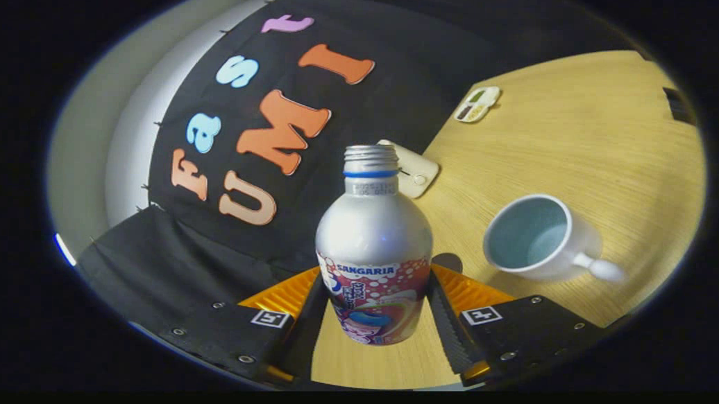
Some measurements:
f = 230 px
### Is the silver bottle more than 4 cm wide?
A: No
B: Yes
B

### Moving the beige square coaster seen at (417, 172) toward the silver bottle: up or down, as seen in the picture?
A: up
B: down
B

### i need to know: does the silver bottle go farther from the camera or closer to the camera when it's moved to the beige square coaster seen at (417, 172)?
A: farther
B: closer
A

